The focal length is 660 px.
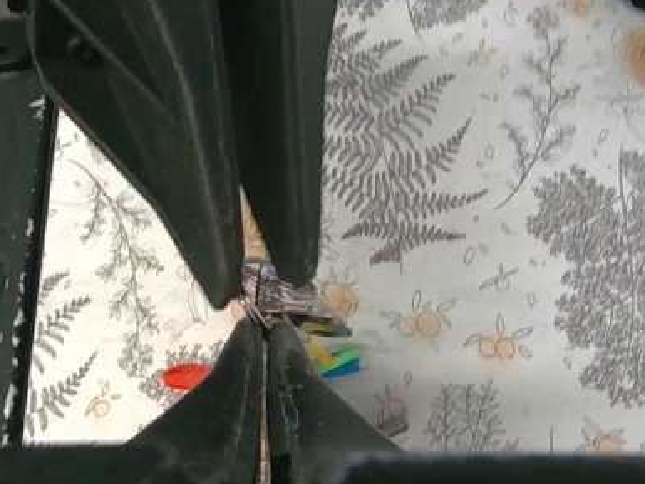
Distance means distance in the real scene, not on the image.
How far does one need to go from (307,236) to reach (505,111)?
0.26 meters

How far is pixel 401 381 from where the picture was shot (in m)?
0.31

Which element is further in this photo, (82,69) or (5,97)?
(5,97)

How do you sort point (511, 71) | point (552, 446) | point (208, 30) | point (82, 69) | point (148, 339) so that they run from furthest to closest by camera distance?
point (511, 71) → point (148, 339) → point (552, 446) → point (82, 69) → point (208, 30)

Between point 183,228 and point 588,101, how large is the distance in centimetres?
29.2

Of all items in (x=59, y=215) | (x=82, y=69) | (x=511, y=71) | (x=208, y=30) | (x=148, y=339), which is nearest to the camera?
(x=208, y=30)

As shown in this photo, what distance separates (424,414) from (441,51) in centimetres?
20.0

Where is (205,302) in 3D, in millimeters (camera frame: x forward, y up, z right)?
(324, -30, -59)

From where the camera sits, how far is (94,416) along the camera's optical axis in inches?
11.96

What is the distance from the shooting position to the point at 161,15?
0.368 feet

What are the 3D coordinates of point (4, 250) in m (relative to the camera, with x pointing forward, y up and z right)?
(0.336, -0.004, -0.169)

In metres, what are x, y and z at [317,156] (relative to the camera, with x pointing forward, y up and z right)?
(0.132, 0.017, -0.001)

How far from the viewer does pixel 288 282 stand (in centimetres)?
13.7

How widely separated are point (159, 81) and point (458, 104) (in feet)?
0.84

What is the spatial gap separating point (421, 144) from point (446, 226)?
48mm

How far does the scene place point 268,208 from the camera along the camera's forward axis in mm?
137

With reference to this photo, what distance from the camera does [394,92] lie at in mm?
366

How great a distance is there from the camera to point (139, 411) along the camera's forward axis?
0.30 metres

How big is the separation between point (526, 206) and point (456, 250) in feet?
0.14

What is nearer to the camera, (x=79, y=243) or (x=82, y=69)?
(x=82, y=69)

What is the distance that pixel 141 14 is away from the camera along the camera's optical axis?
5.32 inches

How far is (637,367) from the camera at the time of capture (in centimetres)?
30.8

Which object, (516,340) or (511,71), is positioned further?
(511,71)
